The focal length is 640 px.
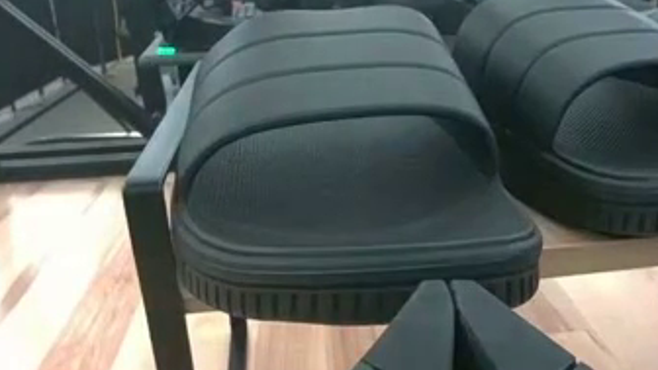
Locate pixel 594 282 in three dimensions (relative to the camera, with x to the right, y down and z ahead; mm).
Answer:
(199, 73, 458)

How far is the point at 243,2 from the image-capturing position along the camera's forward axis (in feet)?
2.692

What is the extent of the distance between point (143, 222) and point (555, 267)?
0.144 meters

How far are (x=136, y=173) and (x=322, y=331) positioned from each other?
9.26 inches

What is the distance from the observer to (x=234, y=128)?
20.4 cm

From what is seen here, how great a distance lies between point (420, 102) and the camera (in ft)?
0.637

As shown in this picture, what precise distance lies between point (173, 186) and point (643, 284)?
14.94 inches

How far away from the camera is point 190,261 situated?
7.65 inches

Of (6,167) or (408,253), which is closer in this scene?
(408,253)

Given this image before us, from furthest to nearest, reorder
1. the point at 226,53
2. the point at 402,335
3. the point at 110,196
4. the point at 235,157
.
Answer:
the point at 110,196
the point at 226,53
the point at 235,157
the point at 402,335

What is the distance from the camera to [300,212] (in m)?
0.200

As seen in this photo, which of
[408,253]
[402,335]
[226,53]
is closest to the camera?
[402,335]

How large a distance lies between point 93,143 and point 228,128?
64.2 cm

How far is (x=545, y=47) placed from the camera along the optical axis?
241 mm

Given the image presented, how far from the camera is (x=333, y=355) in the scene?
0.401 meters

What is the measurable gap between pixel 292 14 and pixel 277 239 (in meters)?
0.114

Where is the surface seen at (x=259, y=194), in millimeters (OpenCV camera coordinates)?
(-22, 3, 205)

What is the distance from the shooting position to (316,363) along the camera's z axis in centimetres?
39.4

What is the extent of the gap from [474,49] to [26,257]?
17.38 inches

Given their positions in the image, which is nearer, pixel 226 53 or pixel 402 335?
pixel 402 335

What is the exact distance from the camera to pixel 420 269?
0.579 ft

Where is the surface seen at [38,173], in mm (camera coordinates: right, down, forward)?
(-327, -13, 749)

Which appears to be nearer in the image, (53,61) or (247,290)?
(247,290)
